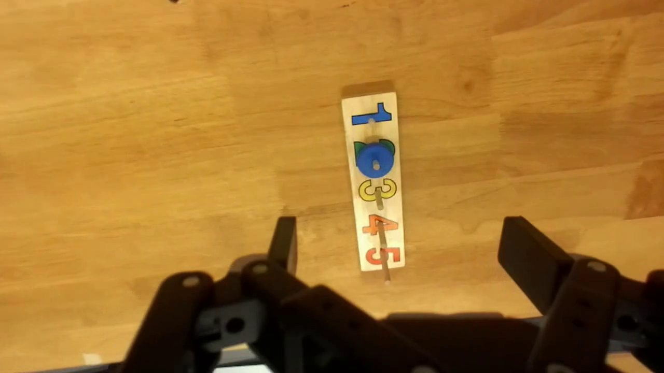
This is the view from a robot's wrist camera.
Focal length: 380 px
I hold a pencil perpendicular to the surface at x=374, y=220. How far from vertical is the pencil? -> ~3 deg.
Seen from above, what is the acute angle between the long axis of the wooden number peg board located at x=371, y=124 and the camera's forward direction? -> ~8 deg.
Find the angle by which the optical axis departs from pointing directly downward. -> ~27 deg.
